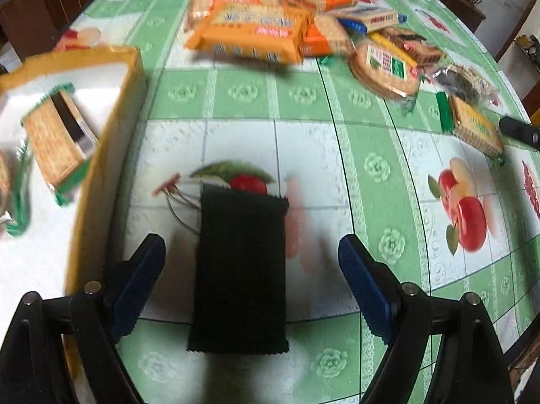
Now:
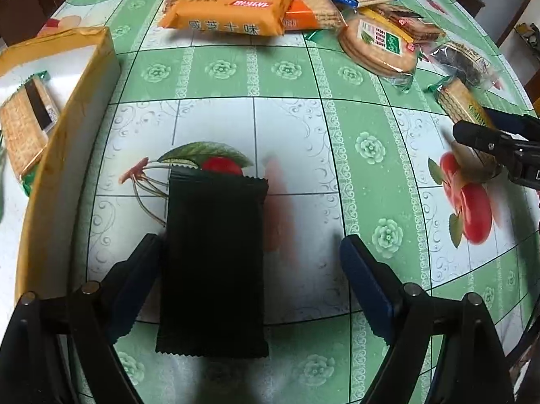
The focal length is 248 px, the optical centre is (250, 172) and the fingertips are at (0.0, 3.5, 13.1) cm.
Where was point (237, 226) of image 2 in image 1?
[264, 236]
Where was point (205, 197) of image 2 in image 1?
[236, 211]
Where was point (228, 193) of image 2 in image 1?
[254, 208]
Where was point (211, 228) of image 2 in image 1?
[242, 237]
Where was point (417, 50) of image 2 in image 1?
[420, 73]
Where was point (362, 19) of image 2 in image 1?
[370, 45]
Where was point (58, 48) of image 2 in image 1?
[85, 62]
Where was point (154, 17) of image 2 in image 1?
[175, 36]
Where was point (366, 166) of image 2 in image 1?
[373, 183]
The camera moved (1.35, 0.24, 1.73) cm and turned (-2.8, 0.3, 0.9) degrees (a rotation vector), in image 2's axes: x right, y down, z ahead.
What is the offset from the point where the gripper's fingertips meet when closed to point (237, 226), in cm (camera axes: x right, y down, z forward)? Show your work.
In image 1: (264, 236)
Lens distortion: small
With the camera's turn undone = (264, 236) rotated by (2.8, -0.3, -0.9) degrees = (263, 223)
Parallax in x = 263 - 237 = 26 px
Pixels from centre = 263 - 250 = 13 px
Depth = (focal length * move right - pixels from centre * move ahead) / parallax = (248 * 1.35 - 13 * 1.73) / 26 = (334.8 - 22.49) / 26 = 312.31 / 26 = 12.0 cm
Right of the camera = (x - centre x) * depth / focal length = (237 - 250) * 12.0 / 248 = -0.6 cm
Down from the camera = (y - centre y) * depth / focal length = (226 - 172) * 12.0 / 248 = 2.6 cm
From the fingertips = (right, down, depth) - fingertips = (-0.6, 2.6, 12.0) - (0.0, 3.5, 13.1) = (-0.6, -0.9, -1.1) cm
Between the fingers? maybe
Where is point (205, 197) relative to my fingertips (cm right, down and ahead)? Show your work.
In image 1: (236, 211)
Lens distortion: small
With the camera's turn undone = (236, 211) rotated by (2.8, -0.3, -0.9) degrees = (235, 199)
Parallax in x = 235 - 205 = 30 px
Pixels from centre = 235 - 250 = -15 px
Depth = (focal length * move right - pixels from centre * move ahead) / parallax = (248 * 1.35 - (-15) * 1.73) / 30 = (334.8 - (-25.95)) / 30 = 360.75 / 30 = 12.0 cm
Right of the camera = (x - centre x) * depth / focal length = (205 - 250) * 12.0 / 248 = -2.2 cm
Down from the camera = (y - centre y) * depth / focal length = (197 - 172) * 12.0 / 248 = 1.2 cm
From the fingertips = (right, down, depth) - fingertips = (-2.2, 1.2, 12.0) - (0.0, 3.5, 13.1) = (-2.2, -2.3, -1.1) cm
Between the fingers? no
